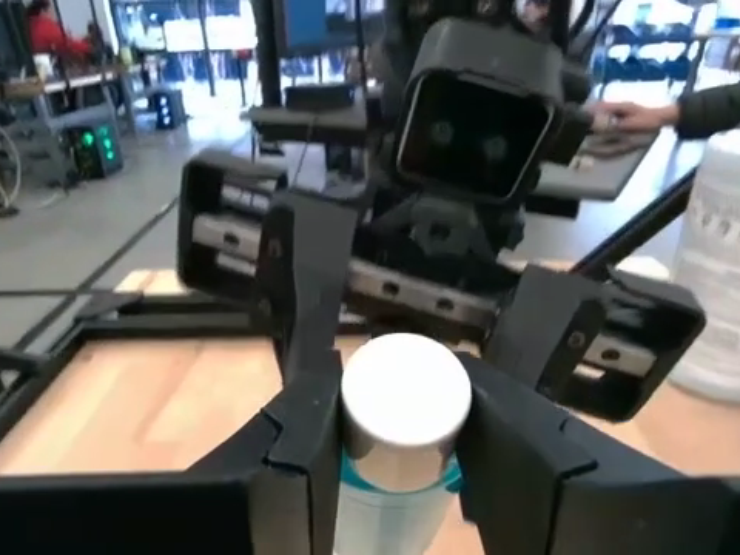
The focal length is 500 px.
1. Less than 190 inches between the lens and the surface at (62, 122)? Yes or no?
Yes
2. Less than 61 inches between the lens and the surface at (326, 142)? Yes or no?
Yes
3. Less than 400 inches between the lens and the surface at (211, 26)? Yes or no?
Yes
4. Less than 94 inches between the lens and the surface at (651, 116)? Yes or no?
Yes
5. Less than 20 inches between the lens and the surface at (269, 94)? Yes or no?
No
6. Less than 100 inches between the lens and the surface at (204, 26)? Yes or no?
No
